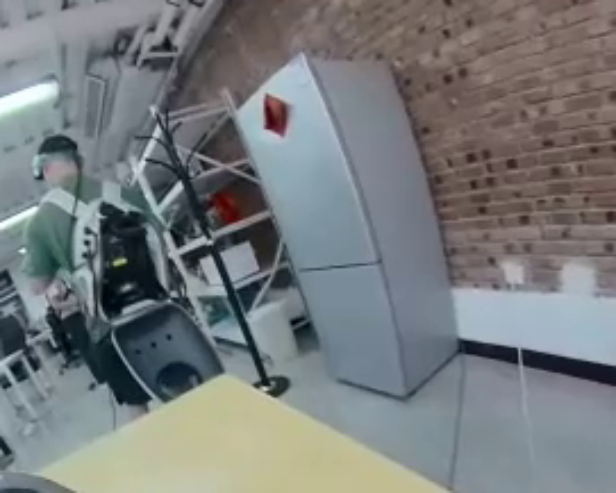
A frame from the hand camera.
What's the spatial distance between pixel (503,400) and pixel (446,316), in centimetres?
I get 51 centimetres.

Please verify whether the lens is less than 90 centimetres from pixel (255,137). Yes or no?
No.

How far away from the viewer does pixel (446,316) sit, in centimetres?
Roughly 176 centimetres from the viewpoint.

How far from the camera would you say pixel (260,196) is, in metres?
Approximately 2.72 metres.

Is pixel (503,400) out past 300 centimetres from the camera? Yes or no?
No.

